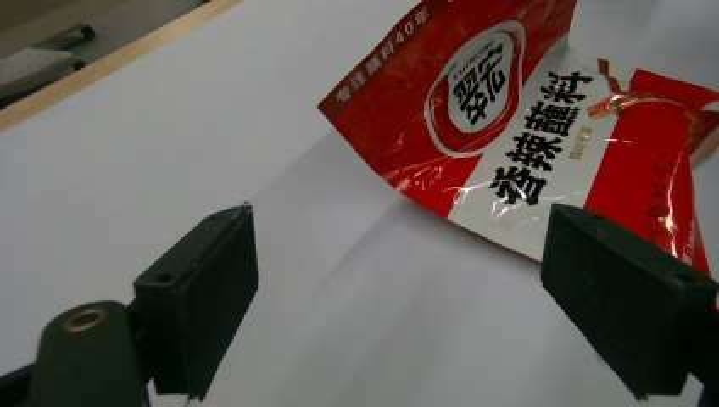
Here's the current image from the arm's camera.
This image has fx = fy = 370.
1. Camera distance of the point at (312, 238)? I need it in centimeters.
Around 21.5 cm.
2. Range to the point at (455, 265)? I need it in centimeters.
Roughly 19.5 cm from the viewpoint.
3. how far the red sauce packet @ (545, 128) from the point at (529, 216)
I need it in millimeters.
Close to 66 mm.
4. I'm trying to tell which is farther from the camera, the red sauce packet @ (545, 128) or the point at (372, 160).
That's the red sauce packet @ (545, 128).
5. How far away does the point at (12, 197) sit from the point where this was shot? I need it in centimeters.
It's 26.3 cm away.
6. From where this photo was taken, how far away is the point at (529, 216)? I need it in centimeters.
The point at (529, 216) sits about 19.8 cm away.
